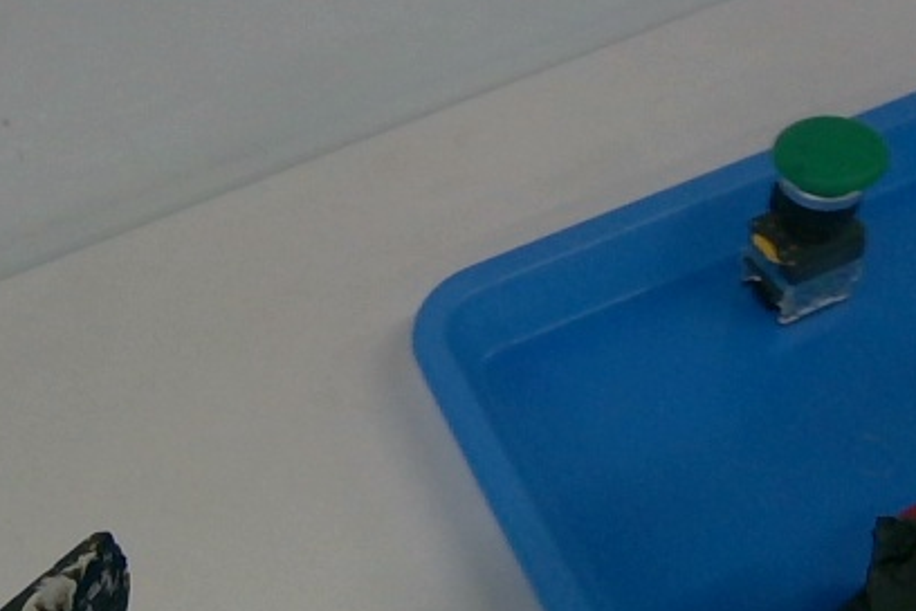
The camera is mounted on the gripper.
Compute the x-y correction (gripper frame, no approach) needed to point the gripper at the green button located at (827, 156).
right: 13.2 centimeters, down: 2.8 centimeters
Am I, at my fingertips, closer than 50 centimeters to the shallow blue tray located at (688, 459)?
yes
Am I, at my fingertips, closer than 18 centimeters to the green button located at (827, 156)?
no
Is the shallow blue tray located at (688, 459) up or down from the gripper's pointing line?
down
